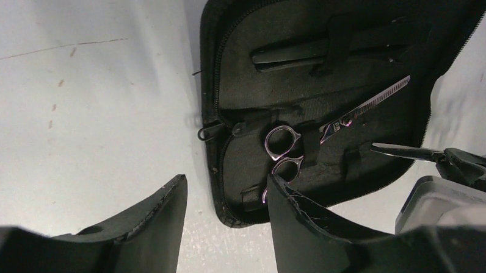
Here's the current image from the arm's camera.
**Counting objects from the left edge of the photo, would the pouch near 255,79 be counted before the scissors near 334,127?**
Yes

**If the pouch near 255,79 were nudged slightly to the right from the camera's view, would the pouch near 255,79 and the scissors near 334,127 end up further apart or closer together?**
Closer together

